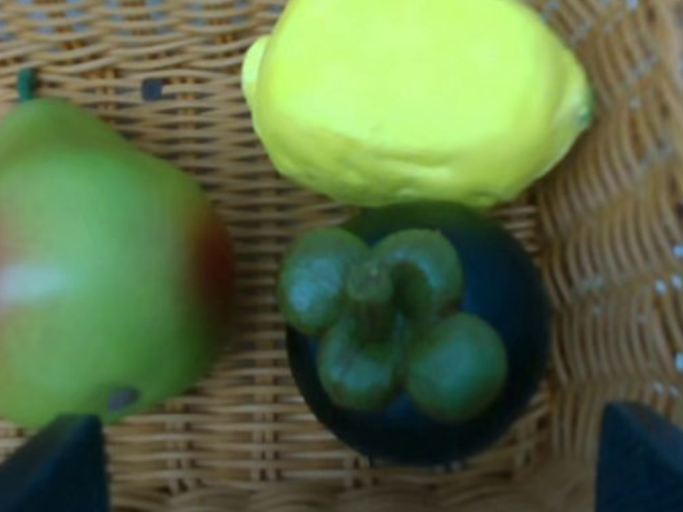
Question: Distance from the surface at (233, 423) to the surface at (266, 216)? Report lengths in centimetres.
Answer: Roughly 6.6 cm.

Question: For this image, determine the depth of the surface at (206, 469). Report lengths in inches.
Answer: The camera is 9.4 in from the surface at (206, 469).

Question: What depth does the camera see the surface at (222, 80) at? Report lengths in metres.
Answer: The depth is 0.274 m.

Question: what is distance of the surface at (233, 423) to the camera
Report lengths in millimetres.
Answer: Estimated at 244 mm.

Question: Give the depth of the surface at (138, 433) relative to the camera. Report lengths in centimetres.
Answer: It's about 24.3 cm away.

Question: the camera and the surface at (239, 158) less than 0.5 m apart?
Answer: yes

